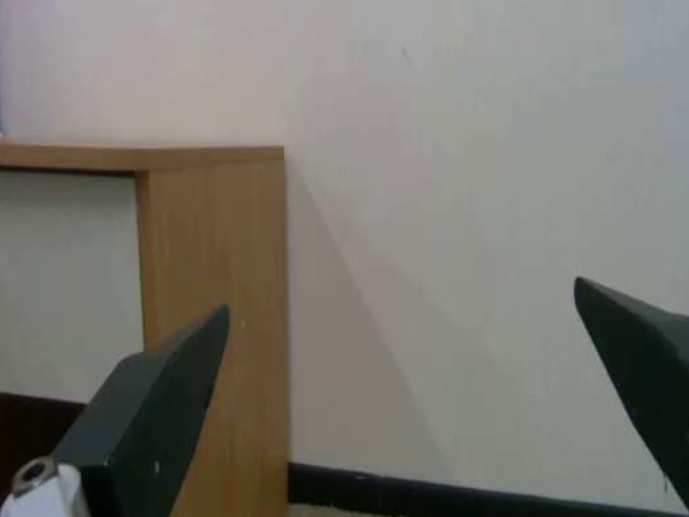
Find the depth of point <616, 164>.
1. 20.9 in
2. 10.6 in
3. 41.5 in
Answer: 1
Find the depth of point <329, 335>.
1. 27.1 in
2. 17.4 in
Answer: 1
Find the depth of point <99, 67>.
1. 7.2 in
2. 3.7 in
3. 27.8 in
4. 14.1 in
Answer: 3
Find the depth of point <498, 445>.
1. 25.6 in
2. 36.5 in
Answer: 1
